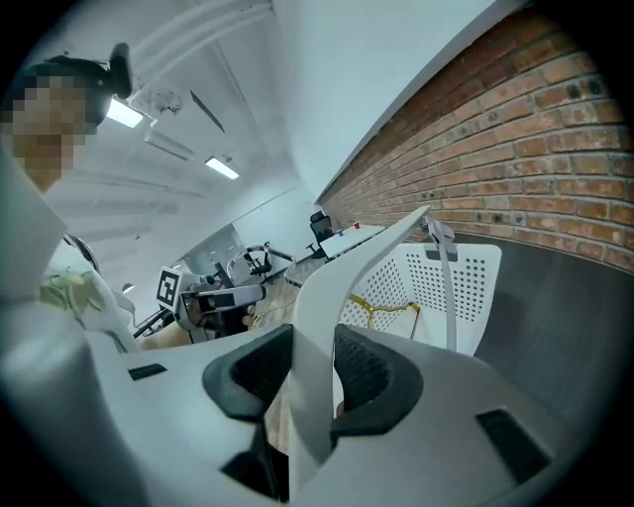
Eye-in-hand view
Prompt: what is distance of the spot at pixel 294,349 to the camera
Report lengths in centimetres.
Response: Maybe 9.7 centimetres.

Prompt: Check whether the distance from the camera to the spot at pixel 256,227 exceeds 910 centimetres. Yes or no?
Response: No

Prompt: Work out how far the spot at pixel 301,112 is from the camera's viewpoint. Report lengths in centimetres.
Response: Around 128.3 centimetres.

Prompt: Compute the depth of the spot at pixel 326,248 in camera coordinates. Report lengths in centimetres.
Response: I'd estimate 168.7 centimetres.

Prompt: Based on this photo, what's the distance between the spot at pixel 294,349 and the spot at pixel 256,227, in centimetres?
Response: Around 456.3 centimetres, point to point.

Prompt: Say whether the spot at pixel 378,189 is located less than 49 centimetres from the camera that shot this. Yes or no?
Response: No

